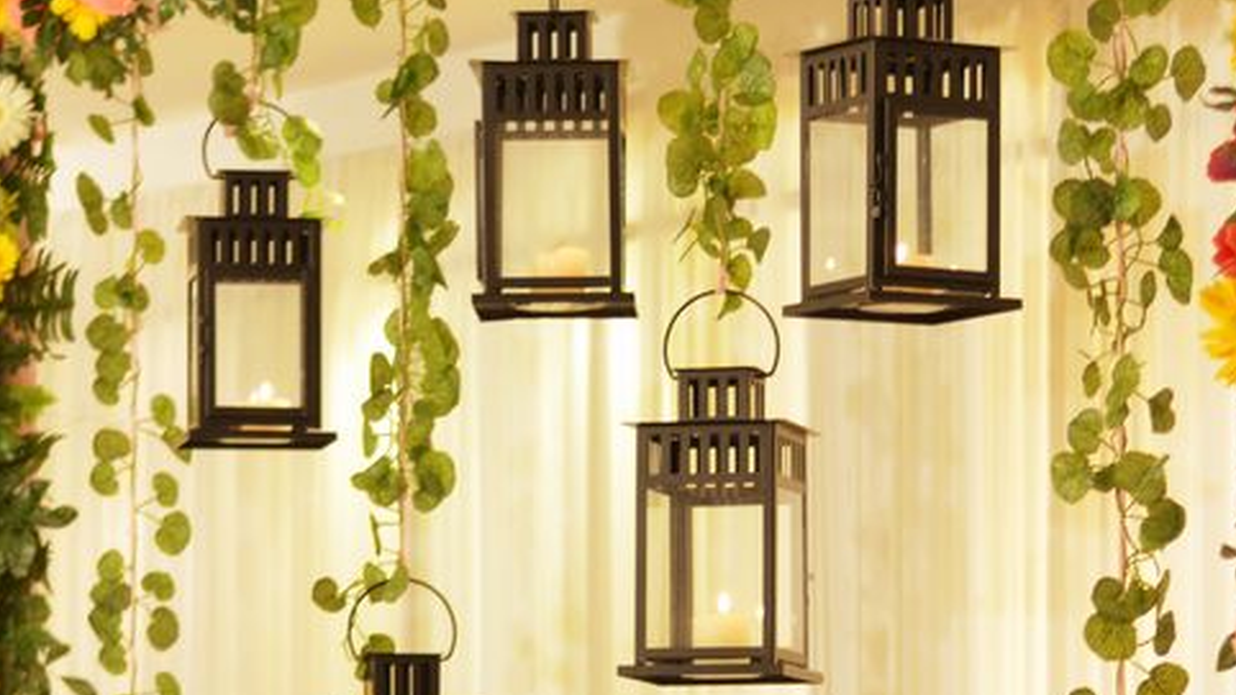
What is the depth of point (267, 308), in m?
5.195
